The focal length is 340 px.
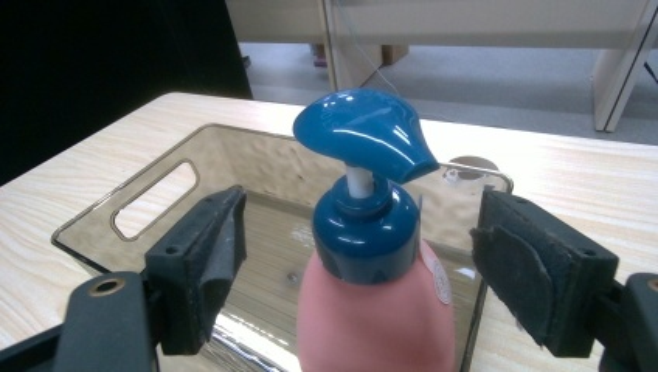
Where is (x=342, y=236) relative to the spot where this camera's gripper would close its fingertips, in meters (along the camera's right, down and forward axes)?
(-0.005, 0.009, -0.005)

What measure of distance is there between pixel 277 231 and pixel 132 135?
33.5cm

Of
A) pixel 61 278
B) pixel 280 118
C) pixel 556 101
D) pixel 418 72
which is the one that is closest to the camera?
pixel 61 278

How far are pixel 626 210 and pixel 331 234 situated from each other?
0.911ft

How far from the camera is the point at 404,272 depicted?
11.5 centimetres

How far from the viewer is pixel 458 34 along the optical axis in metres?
1.371

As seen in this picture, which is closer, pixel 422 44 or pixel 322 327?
pixel 322 327

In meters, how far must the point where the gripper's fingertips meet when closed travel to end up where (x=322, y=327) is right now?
0.047

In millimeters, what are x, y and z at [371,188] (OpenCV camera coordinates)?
(13, 1, 104)

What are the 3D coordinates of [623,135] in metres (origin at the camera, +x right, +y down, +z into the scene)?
(1.159, -0.198, 1.318)

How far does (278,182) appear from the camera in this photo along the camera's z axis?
319mm

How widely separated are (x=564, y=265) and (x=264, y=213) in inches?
10.87

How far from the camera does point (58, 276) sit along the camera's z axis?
30.2 cm

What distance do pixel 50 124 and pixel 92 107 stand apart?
131 millimetres

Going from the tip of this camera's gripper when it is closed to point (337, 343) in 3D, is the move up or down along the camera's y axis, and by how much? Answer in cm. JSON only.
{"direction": "down", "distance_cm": 4.9}

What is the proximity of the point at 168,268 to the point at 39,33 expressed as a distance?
3.736 ft

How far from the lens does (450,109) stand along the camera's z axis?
1.644 m

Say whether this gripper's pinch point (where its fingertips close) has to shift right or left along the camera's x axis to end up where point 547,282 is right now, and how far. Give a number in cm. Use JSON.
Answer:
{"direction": "right", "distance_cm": 3.7}

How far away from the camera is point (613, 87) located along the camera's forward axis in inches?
48.70

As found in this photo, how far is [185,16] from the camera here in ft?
3.953

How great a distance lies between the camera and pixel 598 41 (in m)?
1.193

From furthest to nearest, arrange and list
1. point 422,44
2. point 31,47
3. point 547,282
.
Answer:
1. point 422,44
2. point 31,47
3. point 547,282

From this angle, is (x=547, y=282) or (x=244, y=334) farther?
(x=244, y=334)

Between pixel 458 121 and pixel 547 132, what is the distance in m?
0.355

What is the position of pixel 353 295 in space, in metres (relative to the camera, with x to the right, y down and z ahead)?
(0.008, 0.037, 0.114)

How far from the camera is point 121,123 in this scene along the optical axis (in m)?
0.541

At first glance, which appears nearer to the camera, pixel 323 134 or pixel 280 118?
pixel 323 134
